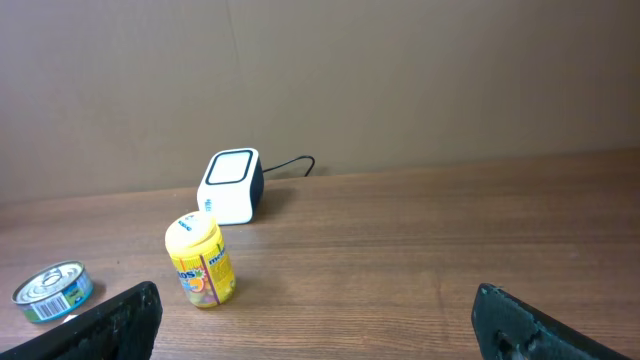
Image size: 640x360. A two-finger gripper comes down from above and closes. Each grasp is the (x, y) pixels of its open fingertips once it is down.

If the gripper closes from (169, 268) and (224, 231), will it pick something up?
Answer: Yes

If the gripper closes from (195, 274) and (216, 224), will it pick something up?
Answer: Yes

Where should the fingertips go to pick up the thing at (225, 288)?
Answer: [[160, 262], [231, 234]]

